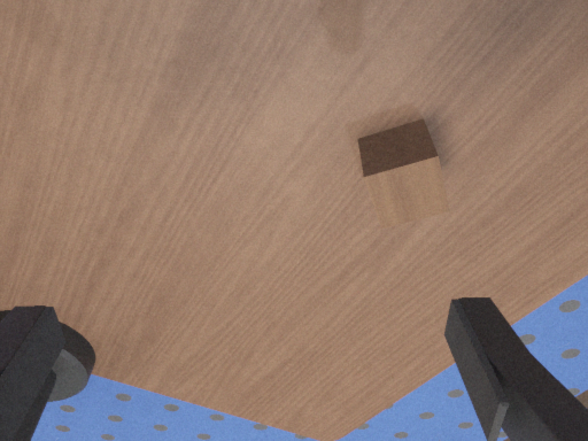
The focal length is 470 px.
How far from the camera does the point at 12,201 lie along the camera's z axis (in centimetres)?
25.8

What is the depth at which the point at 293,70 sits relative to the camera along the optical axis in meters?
0.206

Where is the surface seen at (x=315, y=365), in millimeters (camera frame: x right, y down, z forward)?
(16, 111, 359)

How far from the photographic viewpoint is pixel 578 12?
18.9cm

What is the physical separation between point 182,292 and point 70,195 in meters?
0.092

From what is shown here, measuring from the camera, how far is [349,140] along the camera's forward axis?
22.9cm

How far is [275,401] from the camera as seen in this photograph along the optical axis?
1.297 ft

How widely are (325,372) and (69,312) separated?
192mm

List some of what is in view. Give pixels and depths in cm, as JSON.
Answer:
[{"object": "cube", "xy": [403, 173], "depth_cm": 20.3}]

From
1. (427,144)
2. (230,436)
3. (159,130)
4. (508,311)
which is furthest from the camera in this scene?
(230,436)

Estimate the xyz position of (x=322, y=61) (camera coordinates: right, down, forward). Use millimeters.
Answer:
(12, -69, 203)

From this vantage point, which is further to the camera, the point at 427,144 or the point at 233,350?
the point at 233,350

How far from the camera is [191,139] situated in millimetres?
230

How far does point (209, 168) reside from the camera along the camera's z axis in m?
0.241

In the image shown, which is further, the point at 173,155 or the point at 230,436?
the point at 230,436

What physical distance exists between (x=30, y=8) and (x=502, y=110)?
20.8cm

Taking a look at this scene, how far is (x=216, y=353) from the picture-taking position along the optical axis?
1.149ft

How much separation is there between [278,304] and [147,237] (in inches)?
3.79
